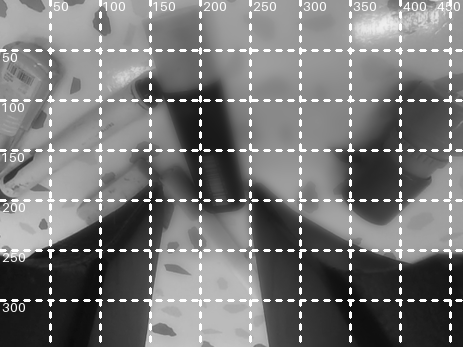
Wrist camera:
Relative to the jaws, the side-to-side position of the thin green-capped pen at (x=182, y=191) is 1.3 cm left.
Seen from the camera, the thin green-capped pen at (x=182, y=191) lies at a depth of 18.7 cm.
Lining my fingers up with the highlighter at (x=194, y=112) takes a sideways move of 0.5 cm left.
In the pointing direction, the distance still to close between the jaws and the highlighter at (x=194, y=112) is 3.0 cm.
